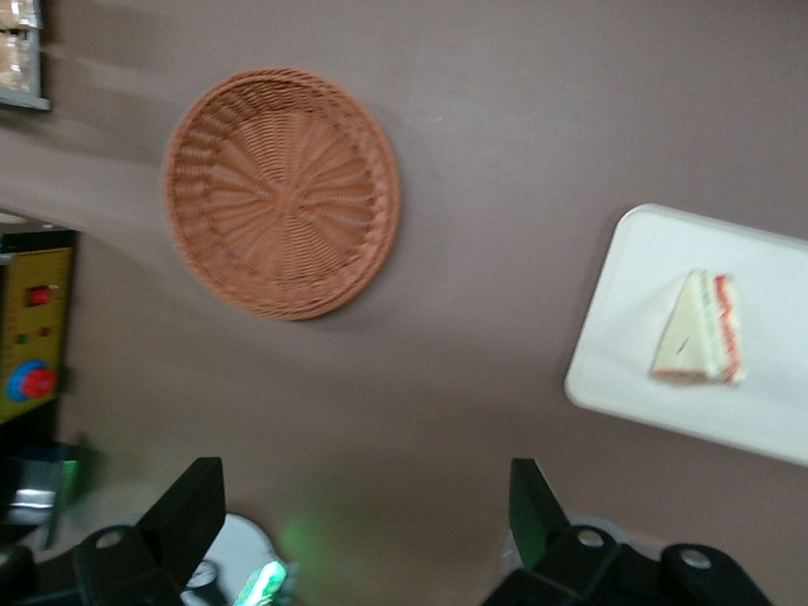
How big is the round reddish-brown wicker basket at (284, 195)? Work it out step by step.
True size ≈ 29.1 cm
Edges: (282, 68), (282, 318)
Size in the image = 318 - 68 = 250 px
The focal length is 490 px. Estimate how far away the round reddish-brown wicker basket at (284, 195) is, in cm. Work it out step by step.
Distance from the camera = focal length × true size / size in the image = 490 × 29.1 / 250 = 57.0 cm
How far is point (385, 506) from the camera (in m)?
0.711
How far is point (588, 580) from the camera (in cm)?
9.1
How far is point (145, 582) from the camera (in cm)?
8.5
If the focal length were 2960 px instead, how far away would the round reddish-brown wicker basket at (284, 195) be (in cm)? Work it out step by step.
Distance from the camera = focal length × true size / size in the image = 2960 × 29.1 / 250 = 344.5 cm
